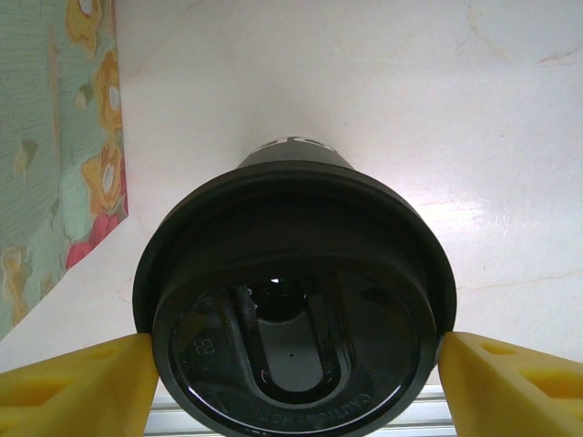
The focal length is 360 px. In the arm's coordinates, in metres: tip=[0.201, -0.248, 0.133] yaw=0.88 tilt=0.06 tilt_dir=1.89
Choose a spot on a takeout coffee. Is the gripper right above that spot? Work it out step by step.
Takeout coffee: at (293, 309)
Going straight down, the gripper lands at: (298, 351)
Offset right in the picture ~ -0.001 m
Offset up in the picture ~ 0.021 m
Picture right, in the arm's axes = (cos(yaw), sin(yaw)) = (cos(0.88), sin(0.88)) = (0.637, 0.771)
Picture up, in the arm's axes = (-sin(yaw), cos(yaw)) = (-0.771, 0.637)
Move = offset right * picture right + offset up * picture up = -0.001 * (0.637, 0.771) + 0.021 * (-0.771, 0.637) = (-0.017, 0.013) m
New position = tip + move = (0.201, -0.248) + (-0.017, 0.013) = (0.184, -0.235) m
Distance to move = sqrt((-0.017)**2 + 0.013**2) = 0.021 m
Lined up (within 0.02 m)? 0.021 >= 0.02, so no
